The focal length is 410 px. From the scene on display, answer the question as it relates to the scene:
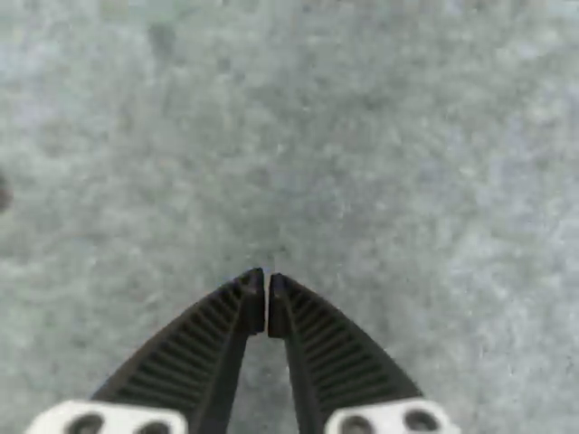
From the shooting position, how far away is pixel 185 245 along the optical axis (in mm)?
134

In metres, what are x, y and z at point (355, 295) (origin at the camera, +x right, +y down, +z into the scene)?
(0.019, 0.026, 0.136)

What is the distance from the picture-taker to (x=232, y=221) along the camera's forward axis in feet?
0.444

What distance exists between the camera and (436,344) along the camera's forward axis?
0.444 ft

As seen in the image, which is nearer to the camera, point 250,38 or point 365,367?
point 365,367

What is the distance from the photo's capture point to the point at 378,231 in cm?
13.8

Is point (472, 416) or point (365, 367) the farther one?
point (472, 416)

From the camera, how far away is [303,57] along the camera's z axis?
0.466 ft

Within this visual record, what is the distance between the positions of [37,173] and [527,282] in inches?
6.60

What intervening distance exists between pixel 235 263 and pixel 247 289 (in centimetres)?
2.3

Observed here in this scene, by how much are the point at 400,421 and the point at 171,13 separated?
141 millimetres

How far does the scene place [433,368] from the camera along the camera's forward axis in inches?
5.30

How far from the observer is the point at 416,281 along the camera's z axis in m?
0.137

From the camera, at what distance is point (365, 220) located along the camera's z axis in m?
0.138

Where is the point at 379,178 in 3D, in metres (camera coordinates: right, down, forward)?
(0.028, -0.013, 0.140)

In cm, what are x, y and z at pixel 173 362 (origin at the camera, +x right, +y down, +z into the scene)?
(-2.7, 3.1, 8.8)

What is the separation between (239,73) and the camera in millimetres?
140

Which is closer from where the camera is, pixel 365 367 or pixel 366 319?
pixel 365 367

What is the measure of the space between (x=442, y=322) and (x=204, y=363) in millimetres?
83
